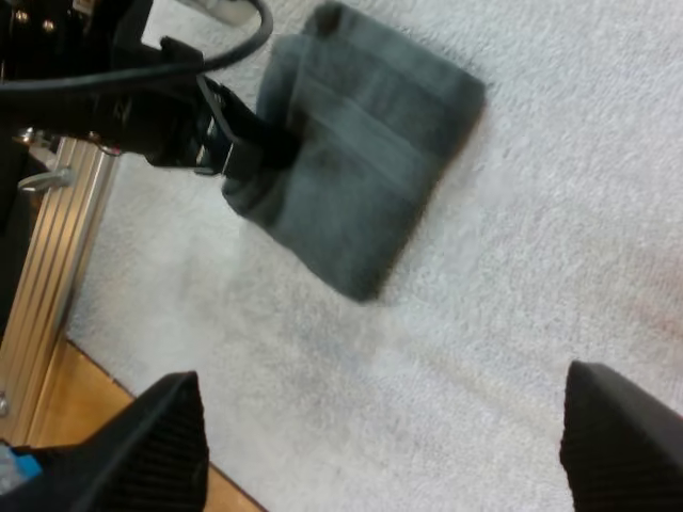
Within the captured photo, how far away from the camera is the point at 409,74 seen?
40.5 cm

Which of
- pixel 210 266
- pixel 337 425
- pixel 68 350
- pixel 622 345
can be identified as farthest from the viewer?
pixel 68 350

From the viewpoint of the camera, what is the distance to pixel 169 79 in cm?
35.2

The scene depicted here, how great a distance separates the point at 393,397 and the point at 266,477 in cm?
11.8

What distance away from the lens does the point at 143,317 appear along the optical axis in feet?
1.772

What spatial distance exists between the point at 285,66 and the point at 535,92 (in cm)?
17.9

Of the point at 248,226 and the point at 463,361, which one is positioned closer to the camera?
the point at 463,361

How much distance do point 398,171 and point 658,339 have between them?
17.7 centimetres

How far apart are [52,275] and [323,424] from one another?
1.107ft

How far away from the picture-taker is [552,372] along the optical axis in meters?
0.332

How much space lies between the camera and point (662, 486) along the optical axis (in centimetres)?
8.2

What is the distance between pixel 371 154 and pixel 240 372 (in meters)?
0.182

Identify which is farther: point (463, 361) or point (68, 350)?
point (68, 350)

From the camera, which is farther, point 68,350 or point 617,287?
point 68,350

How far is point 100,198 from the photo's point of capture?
1.932 ft

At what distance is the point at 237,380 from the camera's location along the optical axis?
18.41 inches

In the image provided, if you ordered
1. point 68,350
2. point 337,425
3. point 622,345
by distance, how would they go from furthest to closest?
point 68,350, point 337,425, point 622,345

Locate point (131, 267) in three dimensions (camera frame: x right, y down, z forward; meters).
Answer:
(-0.186, 0.001, 0.558)

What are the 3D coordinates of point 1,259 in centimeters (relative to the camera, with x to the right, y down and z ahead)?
(-67.0, -1.2, 126.4)

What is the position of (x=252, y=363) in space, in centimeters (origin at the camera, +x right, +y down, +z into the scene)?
(-6.9, 6.9, 46.0)

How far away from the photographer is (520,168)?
1.171 feet

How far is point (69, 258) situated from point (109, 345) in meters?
0.093

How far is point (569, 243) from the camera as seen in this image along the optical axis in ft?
1.097
